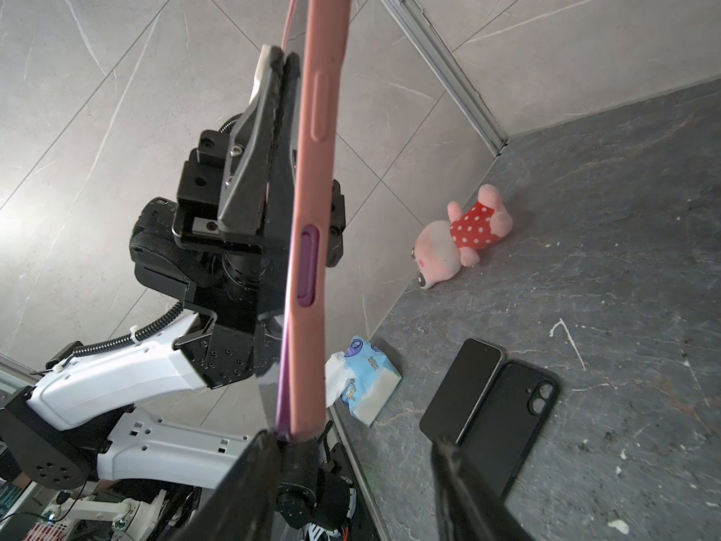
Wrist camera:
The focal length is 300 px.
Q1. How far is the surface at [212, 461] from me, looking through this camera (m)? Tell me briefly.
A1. From the viewpoint of this photo, the surface at [212, 461] is 0.370m away.

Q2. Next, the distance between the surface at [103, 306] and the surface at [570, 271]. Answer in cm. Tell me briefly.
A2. Taking depth into account, the surface at [103, 306] and the surface at [570, 271] are 79.2cm apart.

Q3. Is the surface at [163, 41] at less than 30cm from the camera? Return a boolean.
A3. False

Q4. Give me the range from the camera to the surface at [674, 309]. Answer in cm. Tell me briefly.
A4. From where the picture was taken, the surface at [674, 309] is about 29.7cm away.

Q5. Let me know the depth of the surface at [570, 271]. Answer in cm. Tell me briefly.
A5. Relative to the camera, the surface at [570, 271] sits at a depth of 40.6cm.

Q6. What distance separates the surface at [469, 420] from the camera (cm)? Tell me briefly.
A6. The distance between the lens and the surface at [469, 420] is 38.4cm.

